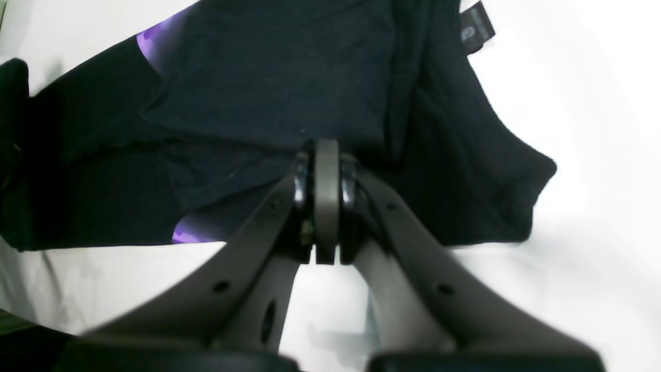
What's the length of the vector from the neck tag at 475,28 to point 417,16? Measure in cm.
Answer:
Around 3.3 cm, point to point.
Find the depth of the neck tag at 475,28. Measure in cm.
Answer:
15.7 cm or so.
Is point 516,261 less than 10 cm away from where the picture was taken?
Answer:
nope
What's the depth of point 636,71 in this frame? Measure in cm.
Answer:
Its depth is about 13.3 cm.
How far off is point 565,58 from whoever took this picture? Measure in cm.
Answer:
The camera is 14.4 cm from point 565,58.
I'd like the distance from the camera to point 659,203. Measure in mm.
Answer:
Approximately 129 mm.
